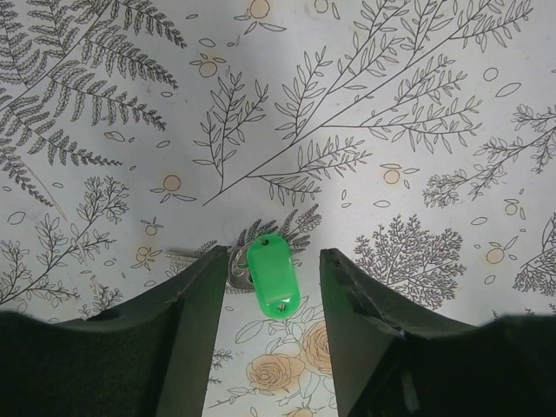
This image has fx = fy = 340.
How long would a straight line from point 398,203 to point 263,114 be (inches)? Answer: 3.1 inches
Measure how far point 269,256 and point 242,235 are from each other. [inches] Answer: 0.7 inches
What is the distance between the camera and point 269,256 (inches)? Answer: 6.6 inches
what depth is point 412,160 at
[inches] Answer: 6.4 inches
Judging from the image, how far is point 337,237 from point 143,181 (inches)? Answer: 3.9 inches
I want to know how far point 263,114 is from the camera. [inches] Answer: 6.1 inches
Can you tell how far point 337,237 is from the camera (inches)? Answer: 6.8 inches
how far away is point 242,235 from the camera in this shot
[inches] Answer: 6.8 inches
